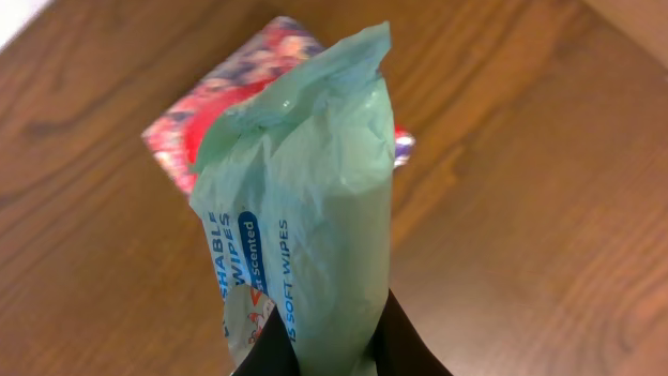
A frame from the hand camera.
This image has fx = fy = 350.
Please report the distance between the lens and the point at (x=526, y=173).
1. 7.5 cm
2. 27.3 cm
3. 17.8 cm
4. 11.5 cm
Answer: 2. 27.3 cm
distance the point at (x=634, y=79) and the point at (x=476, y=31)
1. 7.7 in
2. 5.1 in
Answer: 2. 5.1 in
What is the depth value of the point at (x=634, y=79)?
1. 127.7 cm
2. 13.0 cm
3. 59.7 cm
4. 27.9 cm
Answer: 4. 27.9 cm
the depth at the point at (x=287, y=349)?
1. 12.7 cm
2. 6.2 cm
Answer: 2. 6.2 cm
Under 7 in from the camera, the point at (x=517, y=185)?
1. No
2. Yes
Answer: 1. No
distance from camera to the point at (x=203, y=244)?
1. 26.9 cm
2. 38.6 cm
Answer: 1. 26.9 cm
